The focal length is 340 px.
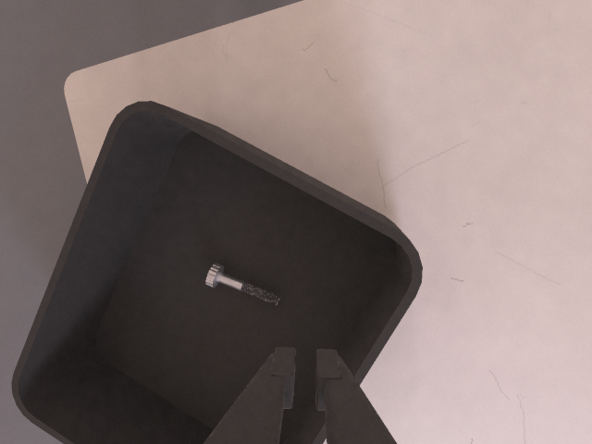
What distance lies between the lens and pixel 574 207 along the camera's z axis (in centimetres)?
17.7

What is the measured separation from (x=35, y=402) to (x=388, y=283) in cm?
20.0

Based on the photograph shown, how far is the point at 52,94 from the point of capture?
221 millimetres

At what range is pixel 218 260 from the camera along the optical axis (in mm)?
211

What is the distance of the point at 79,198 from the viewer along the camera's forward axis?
22.7 centimetres

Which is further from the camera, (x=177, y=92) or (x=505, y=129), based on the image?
(x=177, y=92)

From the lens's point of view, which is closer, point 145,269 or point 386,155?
point 386,155

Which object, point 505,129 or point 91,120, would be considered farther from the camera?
point 91,120

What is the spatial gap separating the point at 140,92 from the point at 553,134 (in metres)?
0.232

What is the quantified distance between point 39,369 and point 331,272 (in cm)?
17.2

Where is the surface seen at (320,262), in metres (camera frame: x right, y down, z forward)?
(0.014, 0.023, 0.200)

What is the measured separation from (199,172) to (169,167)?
1.9 cm

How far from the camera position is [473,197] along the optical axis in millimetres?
185

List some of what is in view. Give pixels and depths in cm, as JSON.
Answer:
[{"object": "bolt", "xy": [238, 283], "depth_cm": 20.0}, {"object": "bin", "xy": [180, 336], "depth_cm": 22.2}]

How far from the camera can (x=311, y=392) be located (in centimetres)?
21.1

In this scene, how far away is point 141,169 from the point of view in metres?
0.184

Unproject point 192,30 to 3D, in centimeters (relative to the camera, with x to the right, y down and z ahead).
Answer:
(-6.0, -11.2, 20.1)

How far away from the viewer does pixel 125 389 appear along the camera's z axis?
0.725 ft
